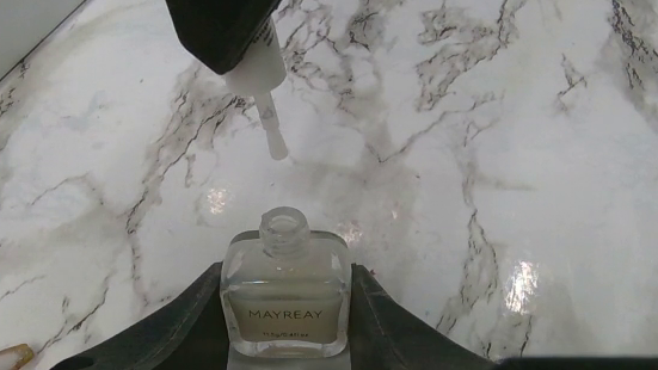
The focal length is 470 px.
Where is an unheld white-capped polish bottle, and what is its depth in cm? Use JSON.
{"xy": [287, 272], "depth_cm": 12.3}
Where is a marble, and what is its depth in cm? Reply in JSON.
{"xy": [480, 99], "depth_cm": 19.7}
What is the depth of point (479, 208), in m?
0.171
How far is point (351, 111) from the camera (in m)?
0.197
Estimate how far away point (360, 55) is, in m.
0.213
